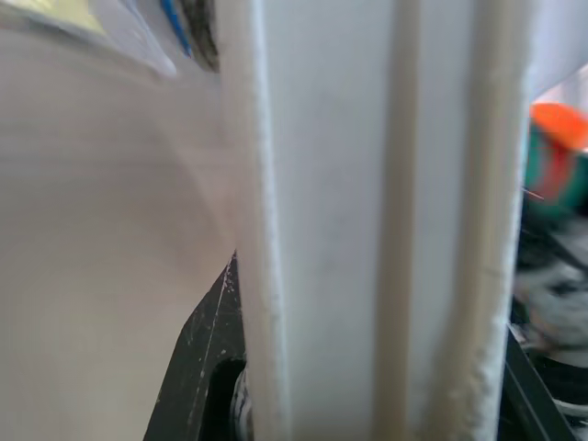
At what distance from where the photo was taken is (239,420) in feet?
0.201

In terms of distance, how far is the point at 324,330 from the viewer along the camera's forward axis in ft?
0.187

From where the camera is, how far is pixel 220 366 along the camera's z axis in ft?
0.201

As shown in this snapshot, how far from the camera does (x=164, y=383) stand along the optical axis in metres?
0.060

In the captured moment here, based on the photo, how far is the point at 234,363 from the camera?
0.204ft

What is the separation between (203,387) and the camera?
5.9cm

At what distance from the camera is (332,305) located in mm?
57

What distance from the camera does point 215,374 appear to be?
0.061 meters
